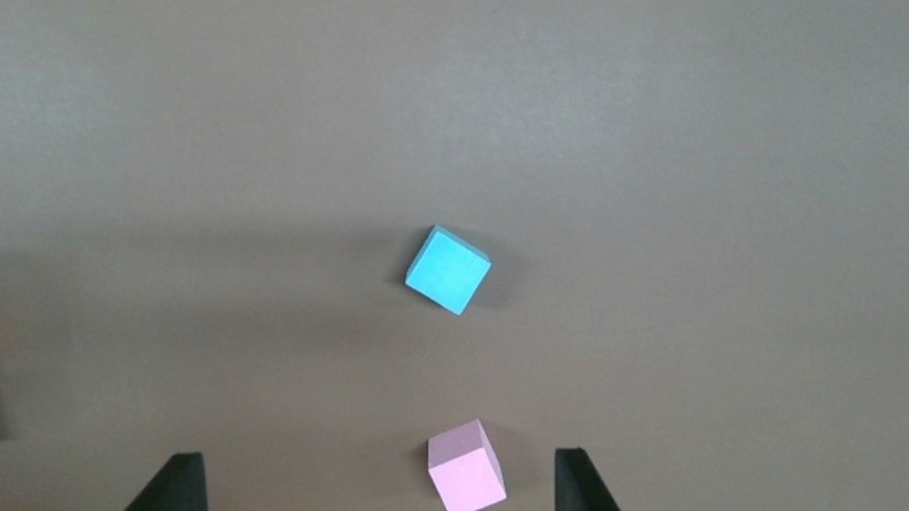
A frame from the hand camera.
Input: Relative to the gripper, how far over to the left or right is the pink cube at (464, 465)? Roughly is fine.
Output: 6 cm to the right, roughly.
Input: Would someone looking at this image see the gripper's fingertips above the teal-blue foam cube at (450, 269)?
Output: No.
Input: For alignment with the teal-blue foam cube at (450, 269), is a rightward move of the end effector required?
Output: Yes
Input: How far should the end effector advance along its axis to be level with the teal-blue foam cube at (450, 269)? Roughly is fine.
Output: The teal-blue foam cube at (450, 269) is 39 cm ahead.
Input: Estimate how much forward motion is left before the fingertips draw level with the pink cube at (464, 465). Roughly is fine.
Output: Close to 39 cm.
